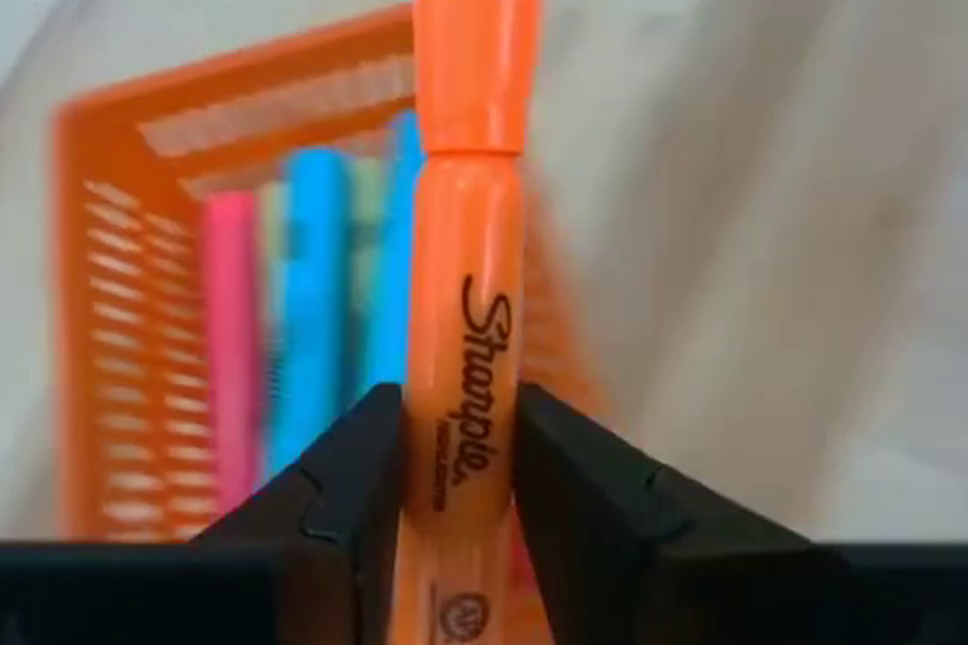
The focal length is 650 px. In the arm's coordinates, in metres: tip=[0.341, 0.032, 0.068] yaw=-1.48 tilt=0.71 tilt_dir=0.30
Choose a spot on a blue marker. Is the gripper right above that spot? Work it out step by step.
Blue marker: at (319, 190)
Where the gripper would land: (460, 415)
Gap right in the picture: about -0.039 m
Gap up in the picture: about 0.067 m
Picture right, in the arm's axes = (cos(yaw), sin(yaw)) = (cos(-1.48), sin(-1.48)) = (0.091, -0.996)
Picture up, in the arm's axes = (-sin(yaw), cos(yaw)) = (0.996, 0.091)
Move = gap right * picture right + gap up * picture up = -0.039 * (0.091, -0.996) + 0.067 * (0.996, 0.091) = (0.063, 0.045) m
Goal = tip + move = (0.341, 0.032) + (0.063, 0.045) = (0.404, 0.077) m
Distance to move = sqrt(0.063^2 + 0.045^2) = 0.077 m
Lined up (within 0.02 m)? 0.077 >= 0.02, so no
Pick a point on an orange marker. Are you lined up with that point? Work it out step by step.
Orange marker: at (479, 4)
Where the gripper would land: (460, 415)
Gap right in the picture: about 0.008 m
Gap up in the picture: about 0.051 m
Picture right, in the arm's axes = (cos(yaw), sin(yaw)) = (cos(-1.48), sin(-1.48)) = (0.091, -0.996)
Picture up, in the arm's axes = (-sin(yaw), cos(yaw)) = (0.996, 0.091)
Move = gap right * picture right + gap up * picture up = 0.008 * (0.091, -0.996) + 0.051 * (0.996, 0.091) = (0.052, -0.003) m
Goal = tip + move = (0.341, 0.032) + (0.052, -0.003) = (0.393, 0.029) m
Distance to move = sqrt(0.052^2 + (-0.003)^2) = 0.052 m
Lined up (within 0.02 m)? 0.052 >= 0.02, so no
